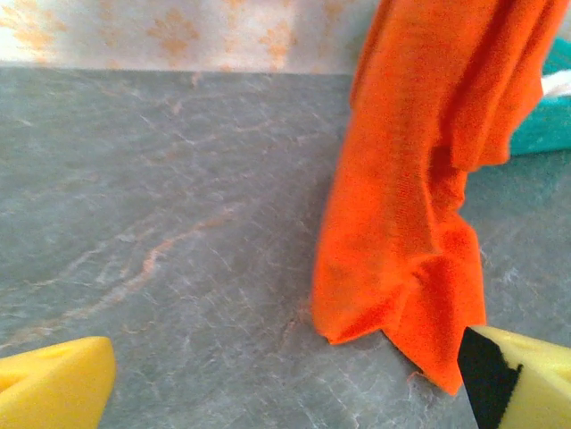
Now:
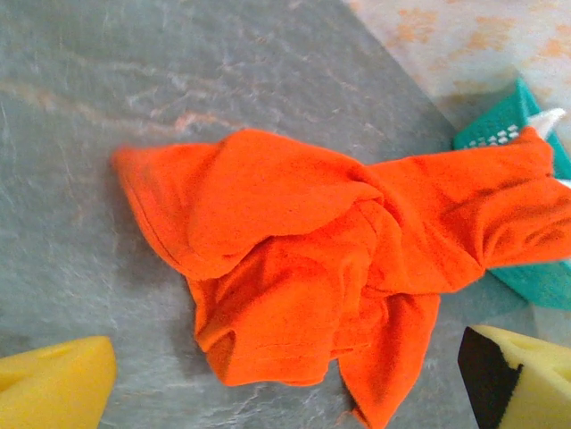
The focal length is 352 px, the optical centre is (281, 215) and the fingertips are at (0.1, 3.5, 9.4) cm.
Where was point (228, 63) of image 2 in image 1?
[155, 191]
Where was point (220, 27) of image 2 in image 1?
[132, 173]
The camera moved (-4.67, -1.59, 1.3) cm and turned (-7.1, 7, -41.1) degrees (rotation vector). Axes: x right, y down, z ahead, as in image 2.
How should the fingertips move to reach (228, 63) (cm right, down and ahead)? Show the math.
In image 1: (155, 191)
Lens distortion: small
Corrected for the turn = (155, 191) rotated by (7.1, -7, 41.1) degrees = (170, 49)
Shift in x = 170 − 228 = -58 px
Pixels from centre = 170 − 281 = -111 px
Depth = (focal length × move right − pixels from centre × move ahead) ÷ shift = (352 × (-4.67) − (-111) × 1.3) ÷ (-58) = (-1643.84 − (-144.3)) ÷ (-58) = -1499.54 ÷ (-58) = 25.9 cm
Right of the camera = (x − centre x) × depth ÷ focal length = (228 − 281) × 25.9 ÷ 352 = -3.9 cm
Down from the camera = (y − centre y) × depth ÷ focal length = (63 − 215) × 25.9 ÷ 352 = -11.2 cm
Offset = (right, down, depth) − fingertips = (-3.9, -11.2, 25.9) − (0.1, 3.5, 9.4) = (-4.0, -14.7, 16.5) cm
If I closed now, would that point be between the fingertips? no
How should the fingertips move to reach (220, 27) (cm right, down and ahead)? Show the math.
In image 1: (132, 173)
Lens distortion: small
Corrected for the turn = (132, 173) rotated by (7.1, -7, 41.1) degrees = (163, 15)
Shift in x = 163 − 220 = -57 px
Pixels from centre = 163 − 281 = -118 px
Depth = (focal length × move right − pixels from centre × move ahead) ÷ shift = (352 × (-4.67) − (-118) × 1.3) ÷ (-57) = (-1643.84 − (-153.4)) ÷ (-57) = -1490.44 ÷ (-57) = 26.1 cm
Right of the camera ≈ -4.5 cm
Down from the camera ≈ -14.1 cm
Offset = (right, down, depth) − fingertips = (-4.5, -14.1, 26.1) − (0.1, 3.5, 9.4) = (-4.6, -17.6, 16.7) cm
If I closed now, would that point be between the fingertips? no
